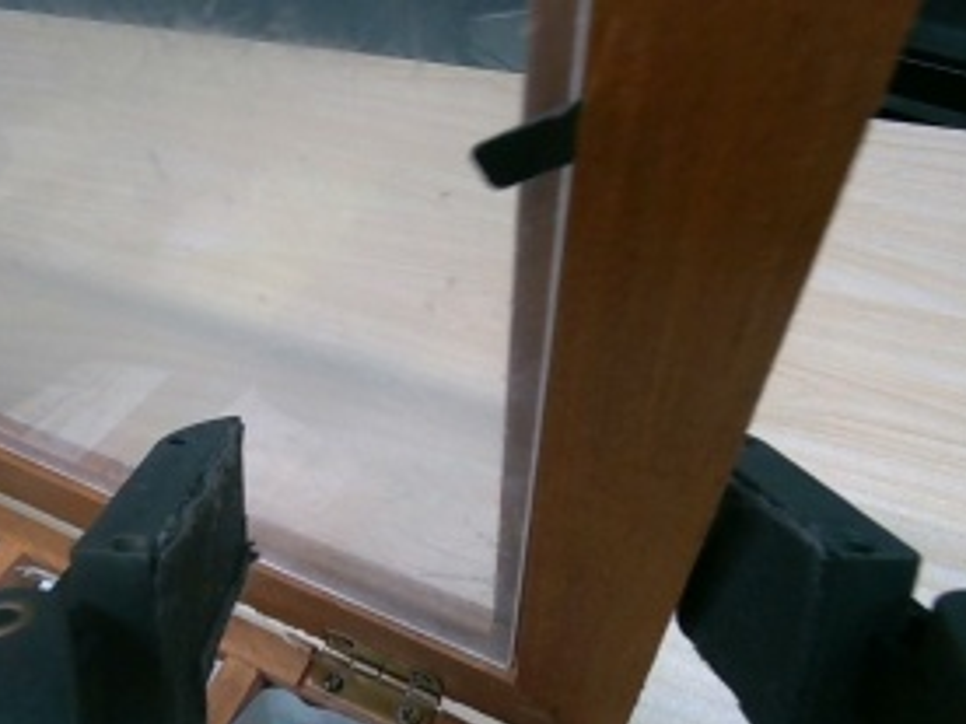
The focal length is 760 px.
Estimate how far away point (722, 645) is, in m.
0.081
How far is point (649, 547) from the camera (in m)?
0.075
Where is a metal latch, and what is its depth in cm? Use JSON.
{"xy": [386, 690], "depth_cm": 13.9}
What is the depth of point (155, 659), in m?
0.070
